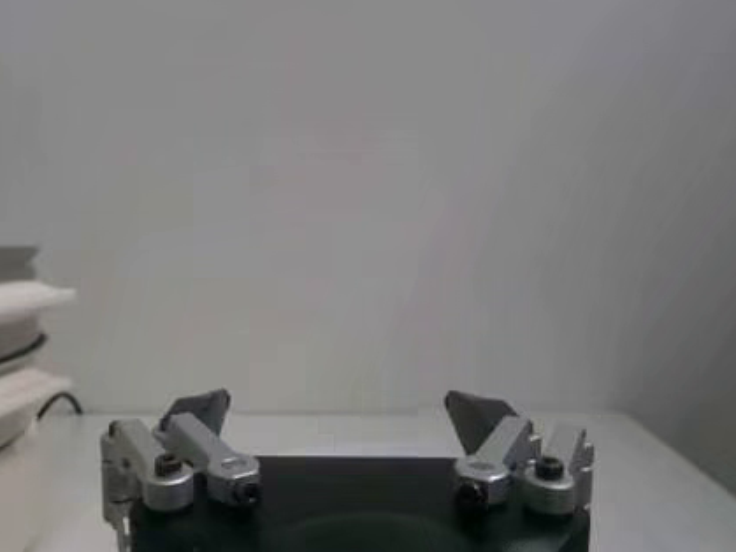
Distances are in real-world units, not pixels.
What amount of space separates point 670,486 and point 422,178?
0.380m

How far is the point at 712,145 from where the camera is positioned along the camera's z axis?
0.666 meters

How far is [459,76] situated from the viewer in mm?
659

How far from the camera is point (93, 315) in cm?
70.2

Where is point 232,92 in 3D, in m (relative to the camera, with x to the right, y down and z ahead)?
(-0.160, -0.216, 0.670)

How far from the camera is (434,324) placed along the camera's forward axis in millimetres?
695

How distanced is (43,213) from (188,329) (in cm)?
23.8

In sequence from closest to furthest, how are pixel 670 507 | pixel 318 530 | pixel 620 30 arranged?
1. pixel 318 530
2. pixel 670 507
3. pixel 620 30

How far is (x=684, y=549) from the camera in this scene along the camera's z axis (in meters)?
0.411

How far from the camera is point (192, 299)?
2.286 ft

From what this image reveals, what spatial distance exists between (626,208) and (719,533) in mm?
355

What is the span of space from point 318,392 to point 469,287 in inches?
8.63

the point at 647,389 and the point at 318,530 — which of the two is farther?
the point at 647,389

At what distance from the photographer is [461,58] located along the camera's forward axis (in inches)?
25.86

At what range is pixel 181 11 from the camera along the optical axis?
2.172ft

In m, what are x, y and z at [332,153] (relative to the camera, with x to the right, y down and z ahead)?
(-0.042, -0.141, 0.673)

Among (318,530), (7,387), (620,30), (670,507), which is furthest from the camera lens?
(620,30)

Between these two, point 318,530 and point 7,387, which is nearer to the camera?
point 318,530

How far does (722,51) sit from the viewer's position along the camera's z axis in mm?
652

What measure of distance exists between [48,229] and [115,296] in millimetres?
122

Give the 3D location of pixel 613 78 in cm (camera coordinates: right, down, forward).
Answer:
(26.5, -21.5, 65.8)

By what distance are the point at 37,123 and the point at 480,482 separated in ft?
2.406
